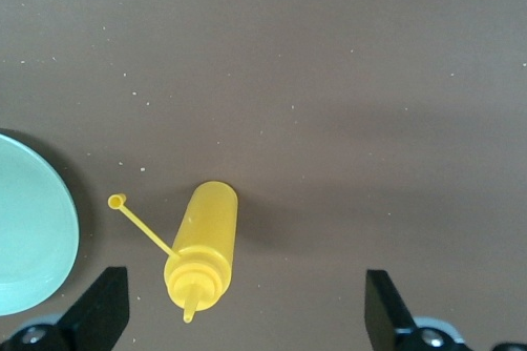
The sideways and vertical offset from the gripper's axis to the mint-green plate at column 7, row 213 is 10.3 inches to the left and 2.1 inches down.
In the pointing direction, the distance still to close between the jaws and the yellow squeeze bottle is 4.3 inches.
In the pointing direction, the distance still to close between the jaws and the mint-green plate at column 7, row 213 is 9.7 inches.
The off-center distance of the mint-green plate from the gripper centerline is 10.3 inches to the left.
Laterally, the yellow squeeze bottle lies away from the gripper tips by 1.7 inches to the left.
